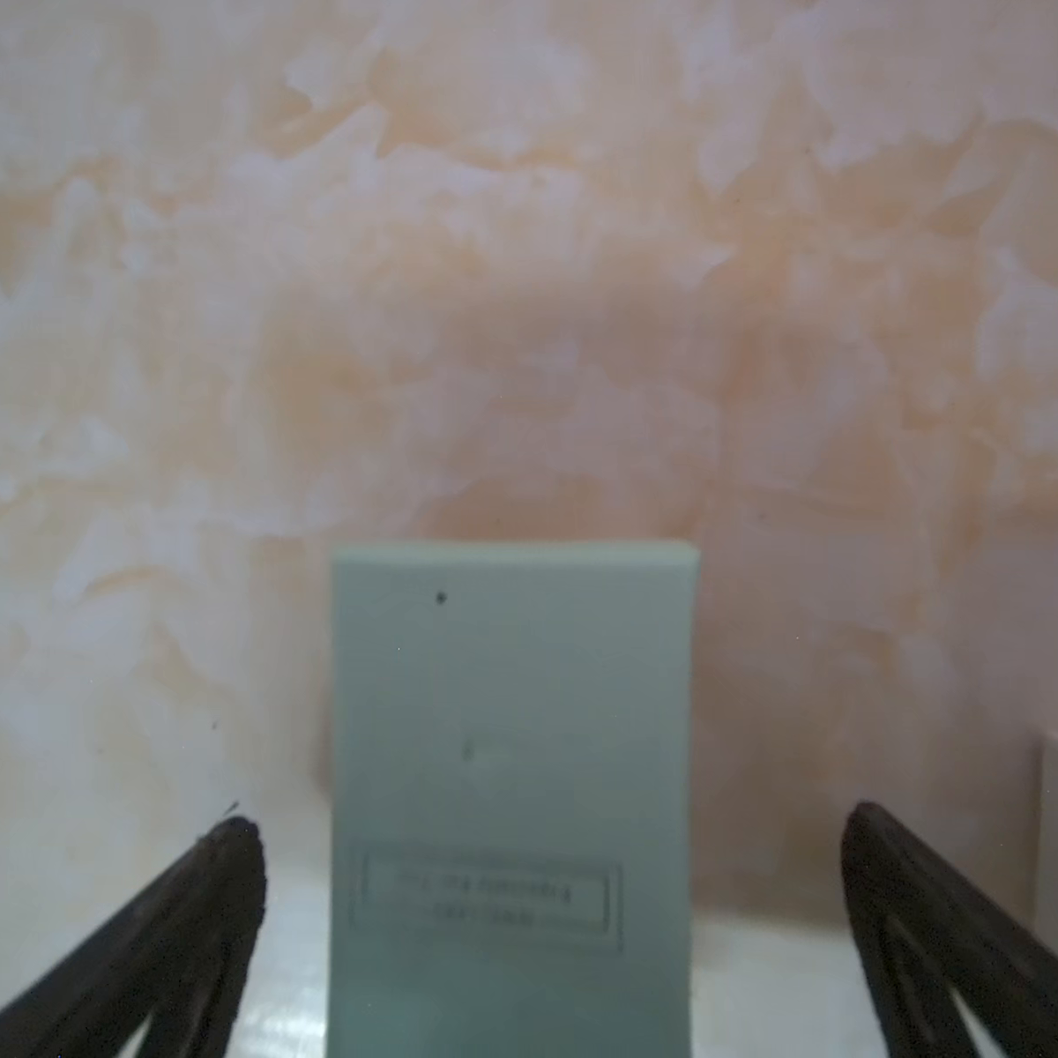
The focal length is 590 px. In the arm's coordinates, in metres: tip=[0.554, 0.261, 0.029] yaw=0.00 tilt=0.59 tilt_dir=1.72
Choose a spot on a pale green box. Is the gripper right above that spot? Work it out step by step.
Pale green box: pixel (553, 986)
Where the gripper would land: (555, 847)
Gap right in the picture ≈ 0.002 m
Gap up in the picture ≈ -0.008 m
Picture right, in the arm's axes = (cos(yaw), sin(yaw)) = (cos(0.00), sin(0.00)) = (1.000, 0.000)
Picture up, in the arm's axes = (-sin(yaw), cos(yaw)) = (0.000, 1.000)
Move = gap right * picture right + gap up * picture up = 0.002 * (1.000, 0.000) + (-0.008) * (0.000, 1.000) = (0.002, -0.008) m
Target = tip + move = (0.554, 0.261) + (0.002, -0.008) = (0.556, 0.253) m
Distance to move = sqrt(0.002^2 + (-0.008)^2) = 0.008 m
Lined up (within 0.02 m)? 0.008 < 0.02, so yes
